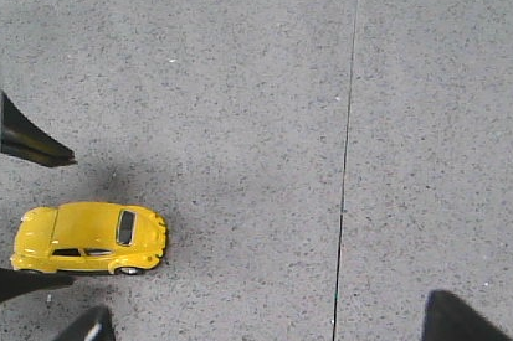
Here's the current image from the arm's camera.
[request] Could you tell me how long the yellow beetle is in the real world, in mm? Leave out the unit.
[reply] 103
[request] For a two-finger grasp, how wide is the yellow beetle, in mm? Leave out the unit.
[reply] 47
